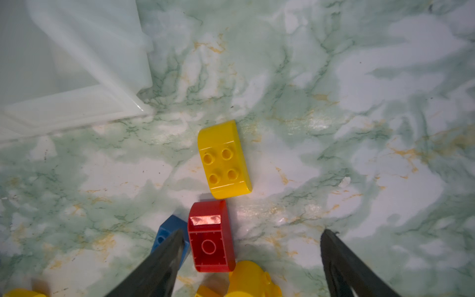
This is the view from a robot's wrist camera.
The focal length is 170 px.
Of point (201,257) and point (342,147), point (342,147) is lower.
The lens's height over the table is 6 in.
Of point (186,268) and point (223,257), point (186,268) is lower.
